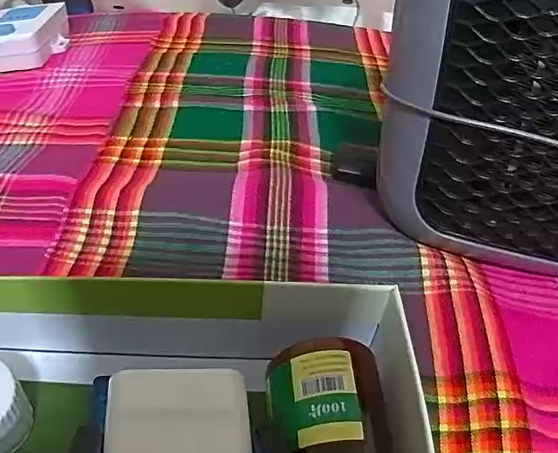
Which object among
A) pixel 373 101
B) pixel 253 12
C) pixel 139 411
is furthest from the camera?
pixel 253 12

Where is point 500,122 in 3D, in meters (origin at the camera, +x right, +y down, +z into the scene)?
(0.075, -0.036, 0.166)

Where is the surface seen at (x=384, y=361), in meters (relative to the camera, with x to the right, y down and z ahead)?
(0.030, 0.036, 0.143)

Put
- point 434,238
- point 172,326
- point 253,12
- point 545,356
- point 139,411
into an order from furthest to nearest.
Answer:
1. point 253,12
2. point 434,238
3. point 545,356
4. point 172,326
5. point 139,411

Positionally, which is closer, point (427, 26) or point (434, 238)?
point (427, 26)

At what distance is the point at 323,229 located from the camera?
21.3 cm

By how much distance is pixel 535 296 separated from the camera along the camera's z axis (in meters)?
0.200

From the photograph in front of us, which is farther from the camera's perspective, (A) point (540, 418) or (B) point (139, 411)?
(A) point (540, 418)

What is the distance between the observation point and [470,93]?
0.164 m

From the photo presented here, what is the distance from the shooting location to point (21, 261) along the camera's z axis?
0.188m

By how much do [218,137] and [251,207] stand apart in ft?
0.201

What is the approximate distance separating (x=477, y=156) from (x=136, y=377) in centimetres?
13.2

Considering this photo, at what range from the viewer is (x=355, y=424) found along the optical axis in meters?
0.117

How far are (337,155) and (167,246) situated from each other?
0.097m

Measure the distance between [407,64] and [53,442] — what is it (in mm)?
164

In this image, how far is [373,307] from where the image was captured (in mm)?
148

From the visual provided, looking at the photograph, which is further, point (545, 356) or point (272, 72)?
point (272, 72)

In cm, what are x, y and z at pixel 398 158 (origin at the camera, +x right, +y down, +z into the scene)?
(4.4, -2.5, 19.1)

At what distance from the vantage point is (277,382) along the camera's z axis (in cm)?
13.1

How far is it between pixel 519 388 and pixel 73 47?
0.351 m

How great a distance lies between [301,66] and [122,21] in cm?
15.6

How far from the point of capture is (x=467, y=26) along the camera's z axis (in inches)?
5.93

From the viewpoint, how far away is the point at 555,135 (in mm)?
164
